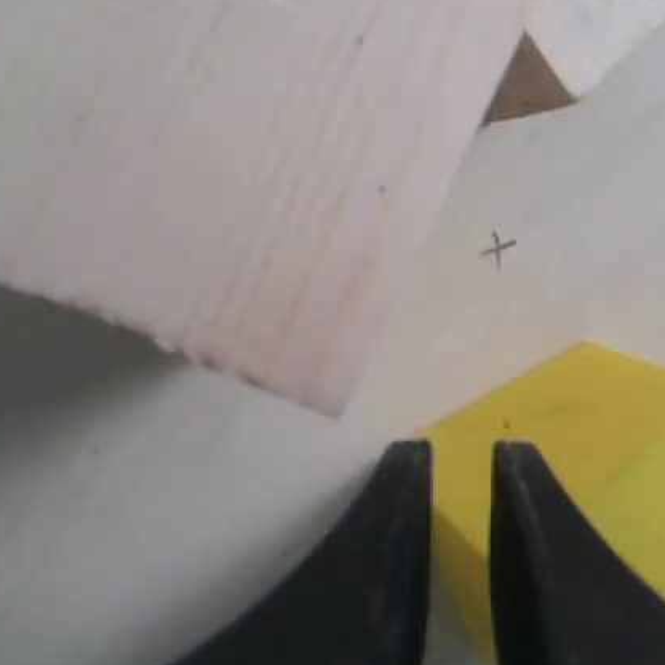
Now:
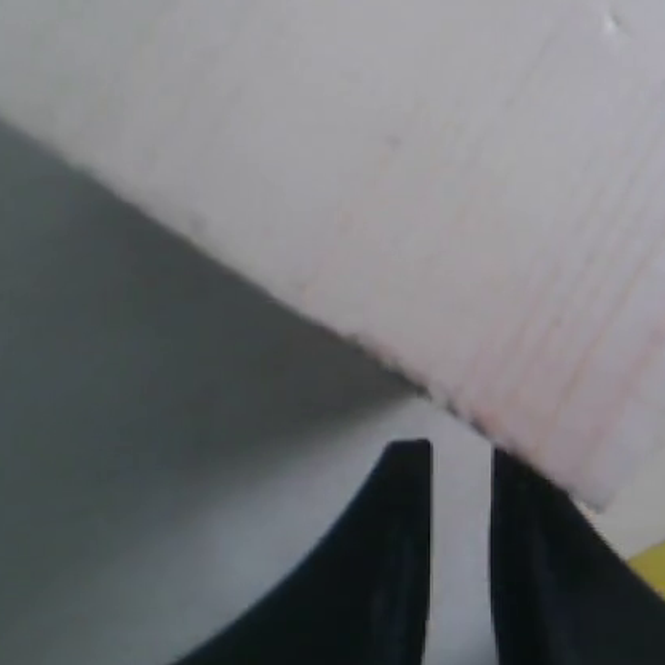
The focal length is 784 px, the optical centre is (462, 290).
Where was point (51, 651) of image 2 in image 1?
out of view
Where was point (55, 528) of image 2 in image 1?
out of view
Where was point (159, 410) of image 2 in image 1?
out of view
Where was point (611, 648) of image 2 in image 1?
on the gripper
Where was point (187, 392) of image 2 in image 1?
out of view
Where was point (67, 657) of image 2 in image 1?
out of view
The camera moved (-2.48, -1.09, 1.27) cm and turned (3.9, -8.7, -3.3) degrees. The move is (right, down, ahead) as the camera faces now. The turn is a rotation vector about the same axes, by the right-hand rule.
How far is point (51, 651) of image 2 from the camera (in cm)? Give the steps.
In image 1: out of view, so can't triangulate
Depth by eye ~ 15.1 cm
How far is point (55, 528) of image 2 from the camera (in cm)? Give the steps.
In image 1: out of view, so can't triangulate
Depth by eye ~ 15.0 cm
